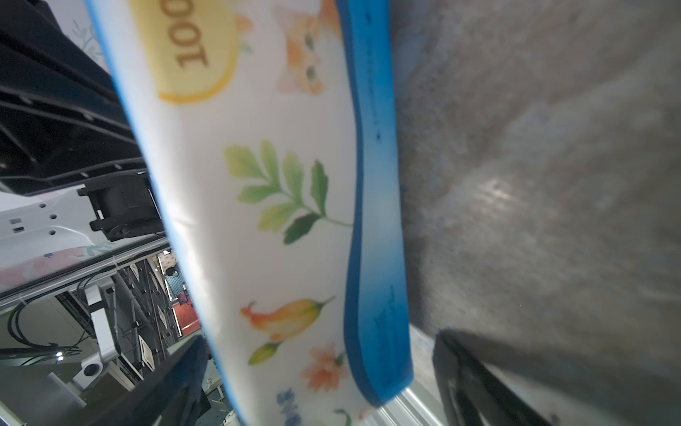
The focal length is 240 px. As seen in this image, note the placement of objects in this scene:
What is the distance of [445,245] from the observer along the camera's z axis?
81 millimetres

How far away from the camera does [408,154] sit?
0.081 metres

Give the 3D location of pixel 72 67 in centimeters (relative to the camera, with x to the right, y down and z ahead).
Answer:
(-9.7, -5.2, 9.1)

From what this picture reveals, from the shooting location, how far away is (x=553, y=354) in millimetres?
67

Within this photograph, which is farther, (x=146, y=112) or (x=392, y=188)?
(x=392, y=188)

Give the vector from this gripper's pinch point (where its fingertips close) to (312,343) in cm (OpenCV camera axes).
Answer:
(-0.5, -1.4, -2.4)

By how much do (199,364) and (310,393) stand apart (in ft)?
0.145

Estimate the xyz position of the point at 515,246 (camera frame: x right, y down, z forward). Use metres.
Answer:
(0.052, 0.008, 0.065)

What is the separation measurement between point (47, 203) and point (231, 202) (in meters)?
0.405

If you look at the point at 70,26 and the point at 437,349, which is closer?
the point at 437,349

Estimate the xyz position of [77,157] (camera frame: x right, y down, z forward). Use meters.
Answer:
(-0.118, -0.025, 0.113)

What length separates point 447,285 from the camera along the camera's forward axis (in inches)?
3.39

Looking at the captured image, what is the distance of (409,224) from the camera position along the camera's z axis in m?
0.090

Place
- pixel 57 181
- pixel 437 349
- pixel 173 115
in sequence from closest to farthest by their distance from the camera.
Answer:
1. pixel 173 115
2. pixel 437 349
3. pixel 57 181

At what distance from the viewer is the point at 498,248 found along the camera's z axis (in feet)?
0.224

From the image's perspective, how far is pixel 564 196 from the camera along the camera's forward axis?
0.174ft

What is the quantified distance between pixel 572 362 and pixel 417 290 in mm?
45

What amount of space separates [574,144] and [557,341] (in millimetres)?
50

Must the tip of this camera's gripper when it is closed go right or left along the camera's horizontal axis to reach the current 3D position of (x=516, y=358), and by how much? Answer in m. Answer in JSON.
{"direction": "right", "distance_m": 0.060}

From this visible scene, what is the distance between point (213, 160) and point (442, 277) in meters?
0.082

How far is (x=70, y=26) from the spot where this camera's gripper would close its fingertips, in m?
0.726

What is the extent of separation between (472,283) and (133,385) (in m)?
1.113

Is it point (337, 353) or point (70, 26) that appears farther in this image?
point (70, 26)

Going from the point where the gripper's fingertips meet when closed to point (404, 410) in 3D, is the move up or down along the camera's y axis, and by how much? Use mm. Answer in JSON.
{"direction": "down", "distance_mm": 56}

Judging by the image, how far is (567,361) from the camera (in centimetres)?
6.4

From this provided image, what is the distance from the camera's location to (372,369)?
0.083m

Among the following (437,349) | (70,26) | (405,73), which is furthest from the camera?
(70,26)
